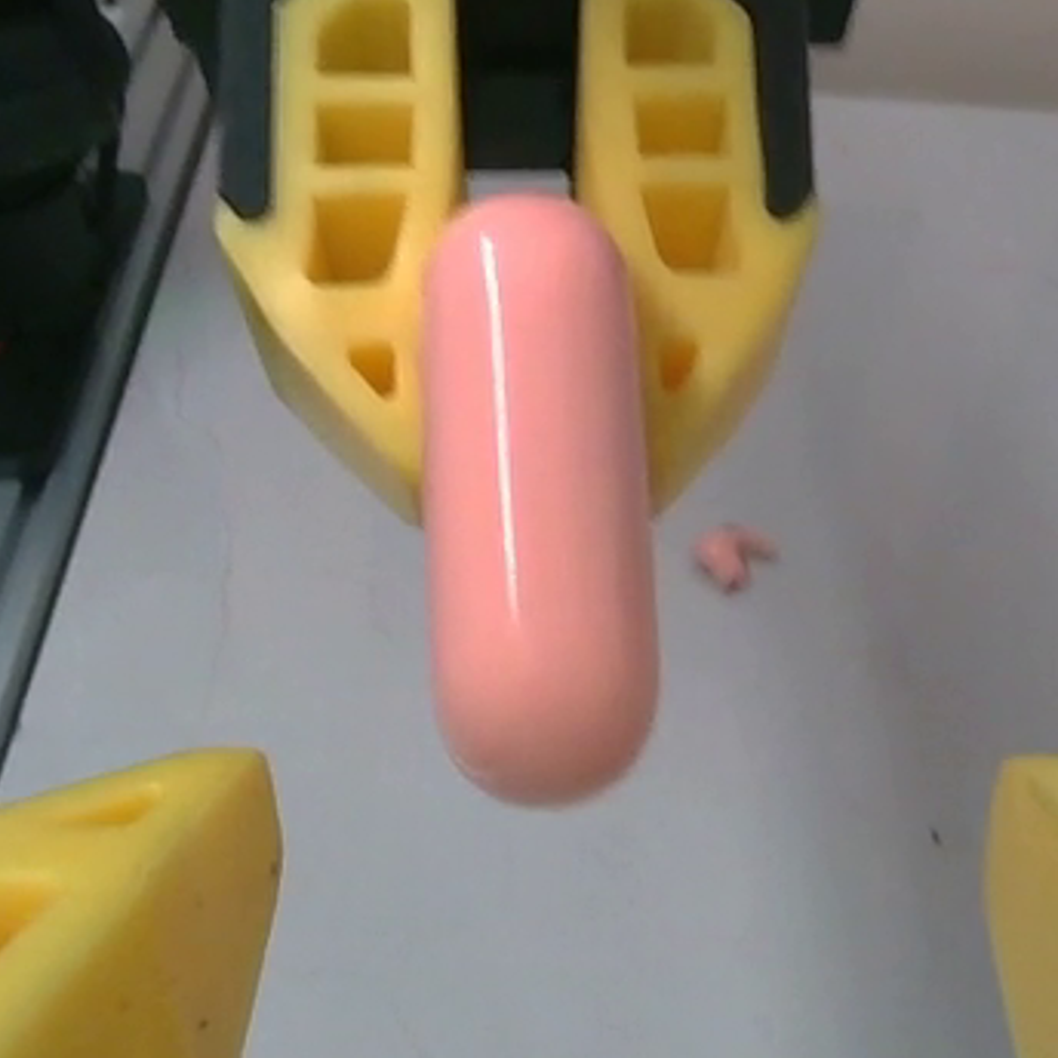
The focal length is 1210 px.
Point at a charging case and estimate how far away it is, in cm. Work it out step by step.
Pixel: (536, 533)
Edge pixels: (518, 191), (552, 805)
Span in pixels = sqrt((552 - 518)^2 + (805 - 191)^2) = 615 px
True span: about 5.5 cm
Depth = focal length * true span / span in pixels = 1210 * 5.5 / 615 = 10.8 cm
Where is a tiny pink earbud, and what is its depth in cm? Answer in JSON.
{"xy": [727, 558], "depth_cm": 43.8}
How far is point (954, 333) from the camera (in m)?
0.576
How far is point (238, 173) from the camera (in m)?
0.129
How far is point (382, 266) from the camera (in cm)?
13.7
